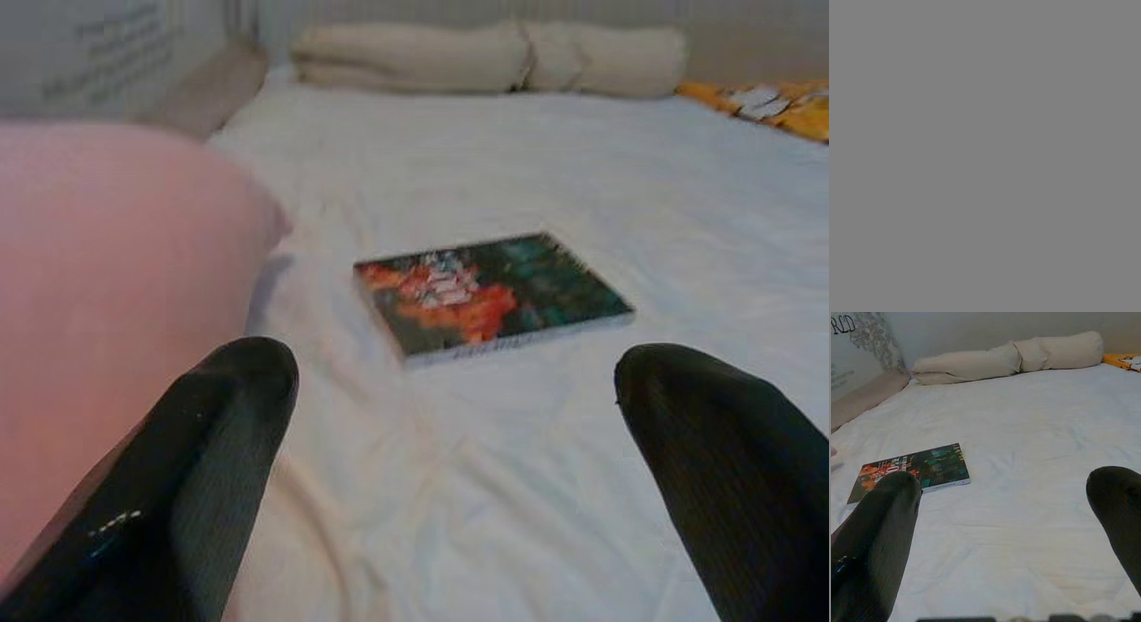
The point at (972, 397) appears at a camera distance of 35.5 in.
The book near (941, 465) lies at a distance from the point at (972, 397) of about 18.7 in.
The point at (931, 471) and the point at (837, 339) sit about 30.6 in from each other.
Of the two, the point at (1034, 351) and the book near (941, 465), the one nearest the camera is the book near (941, 465).
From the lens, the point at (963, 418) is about 28.7 in away.
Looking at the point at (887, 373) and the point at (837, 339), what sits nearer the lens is the point at (837, 339).
